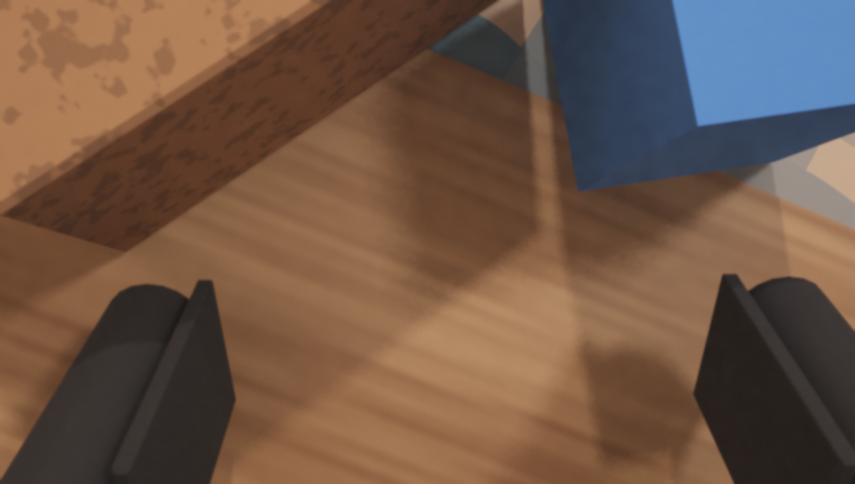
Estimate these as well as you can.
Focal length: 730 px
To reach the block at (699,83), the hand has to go right.
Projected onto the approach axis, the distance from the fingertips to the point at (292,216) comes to 1.9 cm.
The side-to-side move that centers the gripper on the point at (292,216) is 2.7 cm left.
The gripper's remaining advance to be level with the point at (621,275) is 1.7 cm.
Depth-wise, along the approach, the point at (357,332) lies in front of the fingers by 0.8 cm.
